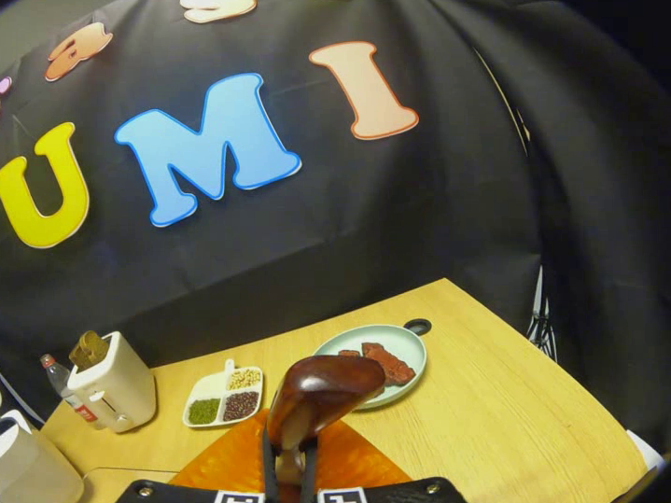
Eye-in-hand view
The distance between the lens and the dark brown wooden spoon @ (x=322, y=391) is 72 mm.
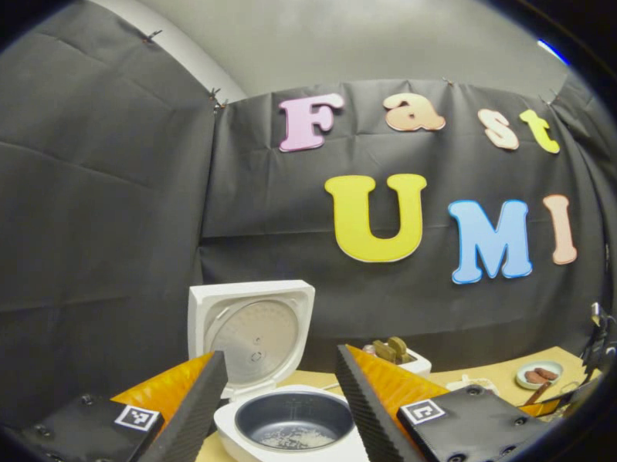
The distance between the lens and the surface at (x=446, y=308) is 693 mm.
